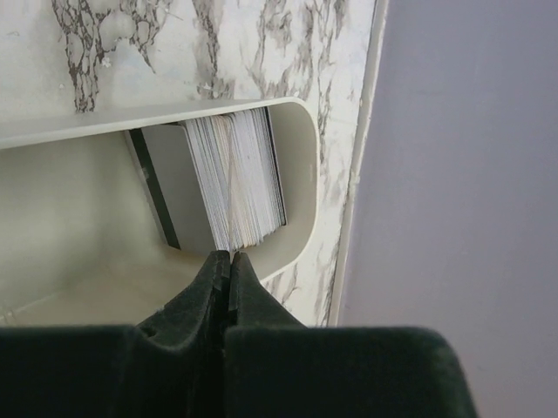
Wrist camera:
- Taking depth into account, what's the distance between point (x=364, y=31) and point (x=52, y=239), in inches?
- 15.0 in
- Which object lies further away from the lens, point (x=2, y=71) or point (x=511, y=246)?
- point (x=511, y=246)
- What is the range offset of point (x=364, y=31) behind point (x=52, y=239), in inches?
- 9.1 in
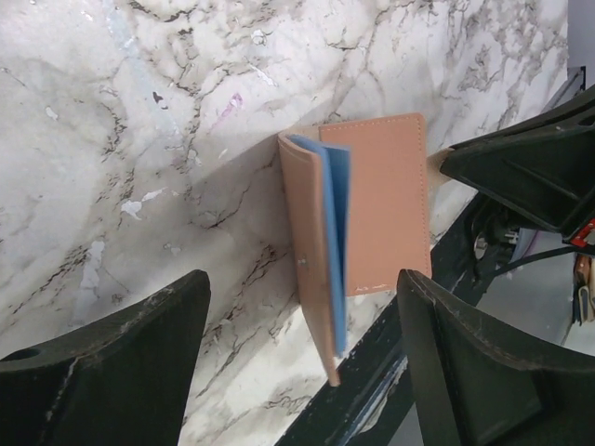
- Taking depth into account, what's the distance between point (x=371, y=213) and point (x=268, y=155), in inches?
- 2.6 in
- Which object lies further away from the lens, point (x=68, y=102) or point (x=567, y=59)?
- point (x=567, y=59)
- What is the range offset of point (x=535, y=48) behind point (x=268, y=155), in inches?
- 9.6 in
